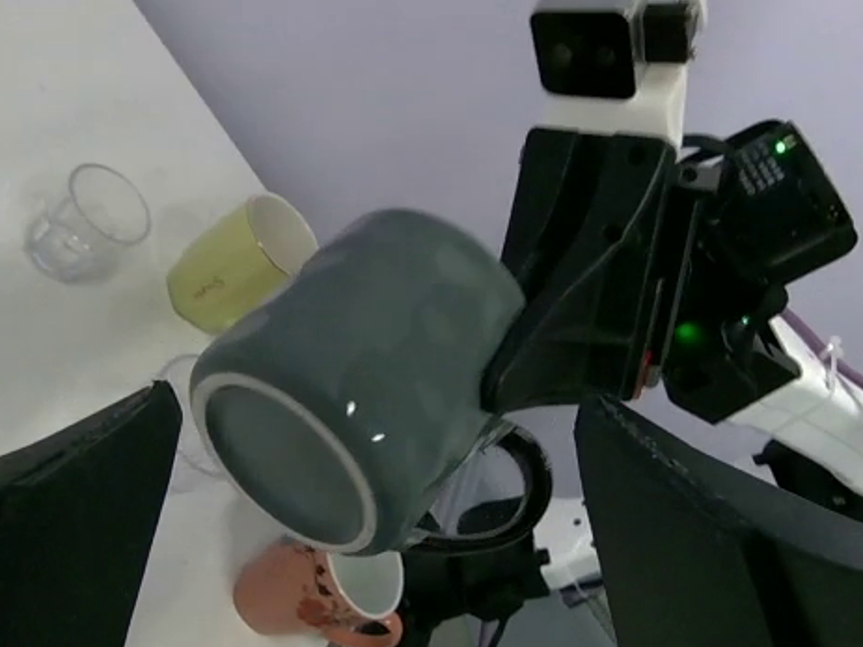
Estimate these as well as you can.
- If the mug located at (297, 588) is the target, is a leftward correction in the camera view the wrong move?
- no
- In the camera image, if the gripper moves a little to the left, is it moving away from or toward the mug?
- toward
